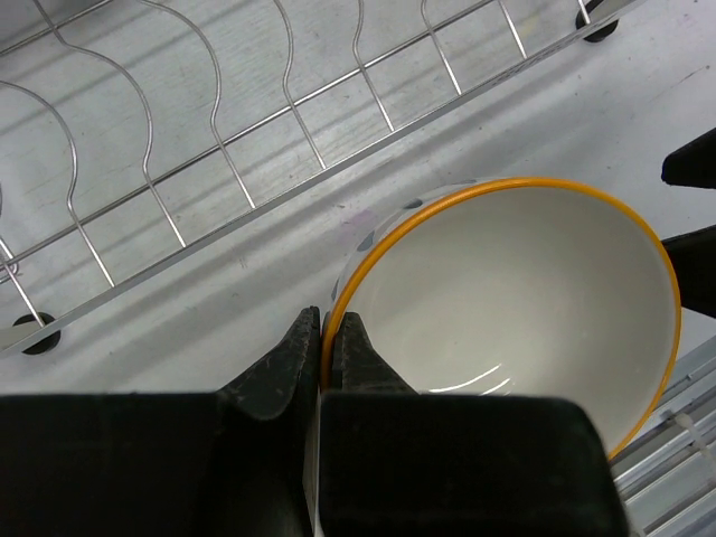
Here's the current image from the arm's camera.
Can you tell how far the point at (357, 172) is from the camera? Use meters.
Its depth is about 0.259 meters.
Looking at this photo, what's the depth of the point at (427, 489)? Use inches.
That's 1.2 inches.
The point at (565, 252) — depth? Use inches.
Around 5.9 inches.
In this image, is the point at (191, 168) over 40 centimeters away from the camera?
no
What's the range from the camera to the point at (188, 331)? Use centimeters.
Somewhere near 25.6 centimeters.
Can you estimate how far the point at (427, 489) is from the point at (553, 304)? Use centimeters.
That's roughly 14.8 centimeters.
